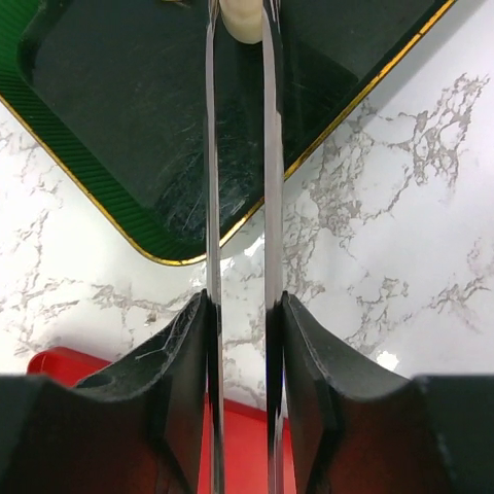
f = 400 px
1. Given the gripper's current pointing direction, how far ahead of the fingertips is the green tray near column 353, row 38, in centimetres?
11.3
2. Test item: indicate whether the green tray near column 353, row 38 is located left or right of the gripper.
right
